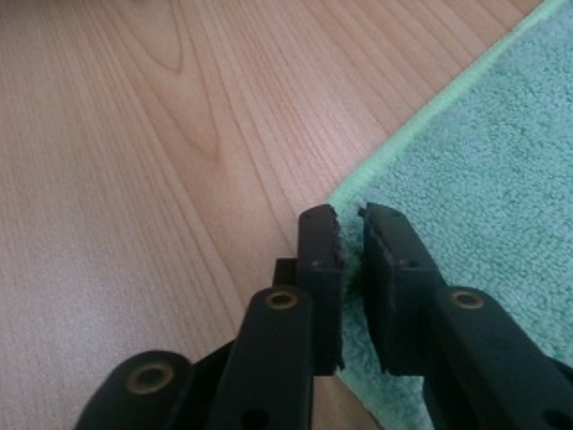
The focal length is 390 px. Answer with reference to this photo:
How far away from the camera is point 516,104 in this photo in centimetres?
12.8

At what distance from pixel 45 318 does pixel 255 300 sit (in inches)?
3.04

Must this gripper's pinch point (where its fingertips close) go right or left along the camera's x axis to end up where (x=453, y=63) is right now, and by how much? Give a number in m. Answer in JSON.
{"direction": "right", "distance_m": 0.044}

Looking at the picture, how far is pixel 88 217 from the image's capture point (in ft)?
0.408

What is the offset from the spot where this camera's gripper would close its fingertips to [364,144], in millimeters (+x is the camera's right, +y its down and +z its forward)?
(9, -30, 15)

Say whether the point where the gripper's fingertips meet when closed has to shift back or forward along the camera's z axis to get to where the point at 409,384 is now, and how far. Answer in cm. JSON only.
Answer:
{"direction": "back", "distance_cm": 2.8}

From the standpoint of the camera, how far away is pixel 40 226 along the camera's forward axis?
0.125m

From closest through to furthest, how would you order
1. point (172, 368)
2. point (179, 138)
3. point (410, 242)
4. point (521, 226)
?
point (172, 368)
point (410, 242)
point (521, 226)
point (179, 138)

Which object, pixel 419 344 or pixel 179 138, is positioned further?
pixel 179 138

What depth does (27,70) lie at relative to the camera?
0.149 metres

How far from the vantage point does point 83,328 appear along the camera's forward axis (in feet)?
0.367

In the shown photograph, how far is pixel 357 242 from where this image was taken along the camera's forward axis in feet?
0.315

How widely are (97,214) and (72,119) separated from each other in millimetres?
39

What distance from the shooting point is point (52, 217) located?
0.125 metres

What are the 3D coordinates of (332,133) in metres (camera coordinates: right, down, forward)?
(0.015, -0.027, 0.129)

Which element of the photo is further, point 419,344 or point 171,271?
point 171,271

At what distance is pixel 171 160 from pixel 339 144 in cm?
5.5

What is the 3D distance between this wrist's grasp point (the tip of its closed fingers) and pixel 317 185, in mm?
21

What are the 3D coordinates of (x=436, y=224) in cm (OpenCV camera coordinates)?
(4.5, 0.3, 11.5)

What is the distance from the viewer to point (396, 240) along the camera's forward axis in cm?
7.9

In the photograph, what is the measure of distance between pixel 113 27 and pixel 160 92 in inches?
1.51

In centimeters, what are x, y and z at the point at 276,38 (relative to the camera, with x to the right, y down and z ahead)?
(-0.3, -6.6, 14.7)

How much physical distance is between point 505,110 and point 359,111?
0.166 feet

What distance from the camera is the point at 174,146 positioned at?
0.433 feet

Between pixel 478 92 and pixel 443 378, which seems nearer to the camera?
pixel 443 378

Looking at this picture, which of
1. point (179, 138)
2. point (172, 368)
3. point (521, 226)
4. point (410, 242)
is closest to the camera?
point (172, 368)

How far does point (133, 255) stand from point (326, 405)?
2.73 inches
